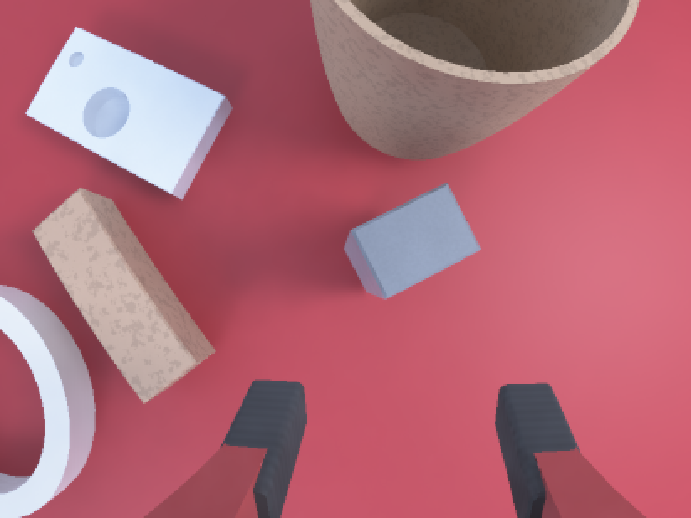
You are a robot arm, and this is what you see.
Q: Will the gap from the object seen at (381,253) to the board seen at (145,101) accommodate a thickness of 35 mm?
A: yes
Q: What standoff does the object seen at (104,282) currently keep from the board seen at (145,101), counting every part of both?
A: 14 mm
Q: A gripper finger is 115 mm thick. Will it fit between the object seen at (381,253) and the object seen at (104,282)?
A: no
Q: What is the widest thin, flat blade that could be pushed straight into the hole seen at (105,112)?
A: 21 mm
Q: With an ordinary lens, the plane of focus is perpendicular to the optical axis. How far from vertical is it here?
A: 88 deg
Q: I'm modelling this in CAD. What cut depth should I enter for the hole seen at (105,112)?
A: 12 mm
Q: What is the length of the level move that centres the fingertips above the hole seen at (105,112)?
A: 137 mm
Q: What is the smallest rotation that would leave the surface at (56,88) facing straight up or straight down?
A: 0 deg
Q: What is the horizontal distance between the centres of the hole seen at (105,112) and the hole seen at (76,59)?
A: 30 mm
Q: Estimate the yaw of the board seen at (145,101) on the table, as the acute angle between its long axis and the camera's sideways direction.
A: 27 deg
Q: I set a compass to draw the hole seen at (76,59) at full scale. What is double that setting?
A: 7 mm
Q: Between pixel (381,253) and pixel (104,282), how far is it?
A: 103 mm
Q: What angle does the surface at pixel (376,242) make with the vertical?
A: 90 deg
